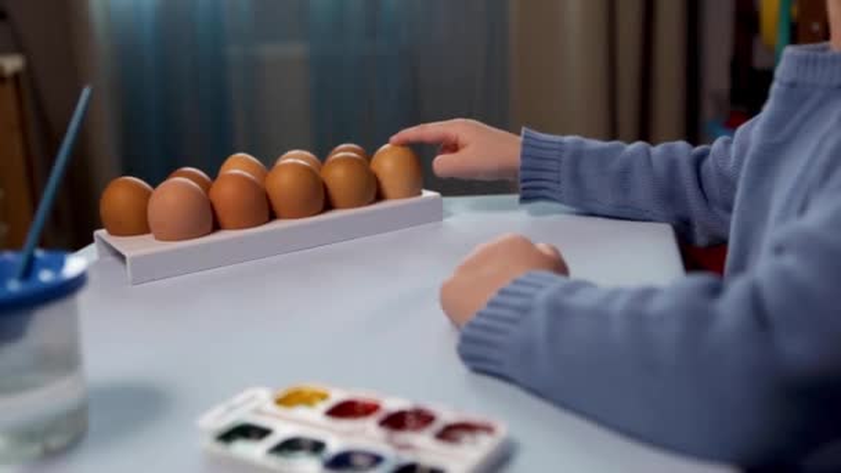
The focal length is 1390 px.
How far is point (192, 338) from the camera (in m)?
0.863
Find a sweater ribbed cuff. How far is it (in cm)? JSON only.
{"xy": [501, 327], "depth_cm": 80.3}
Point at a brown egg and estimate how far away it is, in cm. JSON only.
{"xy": [180, 210], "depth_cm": 100.8}
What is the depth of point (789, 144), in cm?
88.1
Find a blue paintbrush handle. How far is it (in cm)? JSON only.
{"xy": [53, 184], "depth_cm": 75.5}
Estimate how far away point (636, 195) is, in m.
1.108
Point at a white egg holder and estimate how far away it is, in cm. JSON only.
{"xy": [263, 238], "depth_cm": 102.8}
